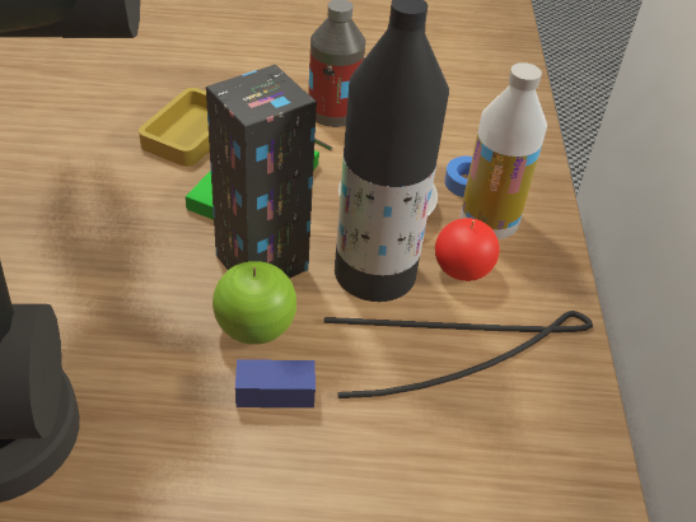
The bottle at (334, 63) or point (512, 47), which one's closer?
bottle at (334, 63)
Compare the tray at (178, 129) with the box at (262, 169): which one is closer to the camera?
box
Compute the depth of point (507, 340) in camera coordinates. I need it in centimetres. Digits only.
85.8
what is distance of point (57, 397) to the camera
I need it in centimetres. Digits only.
72.1
